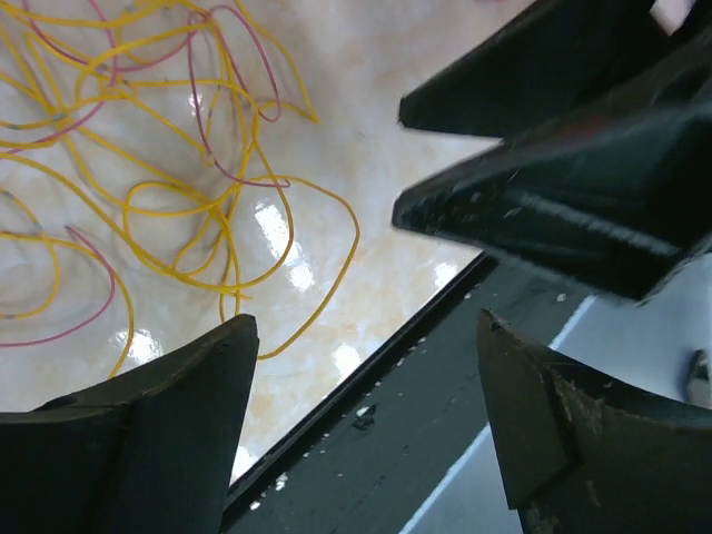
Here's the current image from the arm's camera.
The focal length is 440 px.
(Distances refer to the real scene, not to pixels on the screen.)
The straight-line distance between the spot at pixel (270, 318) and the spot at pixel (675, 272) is 18.3 centimeters.
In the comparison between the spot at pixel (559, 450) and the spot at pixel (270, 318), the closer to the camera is the spot at pixel (559, 450).
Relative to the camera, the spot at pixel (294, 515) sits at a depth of 26.3 centimeters.
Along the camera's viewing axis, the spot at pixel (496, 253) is 13.5 centimeters out.
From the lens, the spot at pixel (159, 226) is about 19.7 centimeters away.
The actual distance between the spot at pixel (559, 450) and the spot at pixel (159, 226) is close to 18.1 centimeters.
